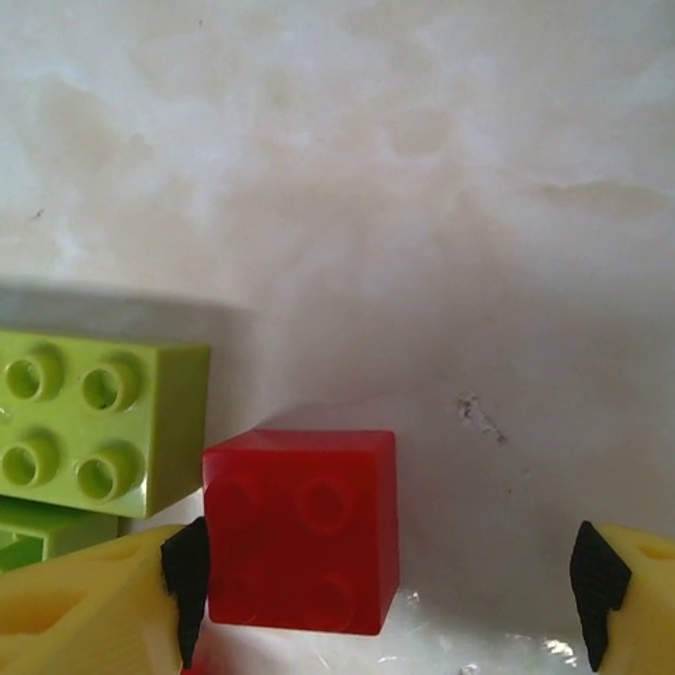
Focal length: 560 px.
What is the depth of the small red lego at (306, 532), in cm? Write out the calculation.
Actual span ≈ 3.3 cm
Edge pixels: (210, 532), (397, 532)
Apparent span = 397 − 210 = 187 px
Distance = focal length × actual span ÷ apparent span = 560 × 3.3 ÷ 187 = 9.9 cm
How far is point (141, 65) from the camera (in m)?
0.12
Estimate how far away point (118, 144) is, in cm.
11.9
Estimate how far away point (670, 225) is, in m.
0.10
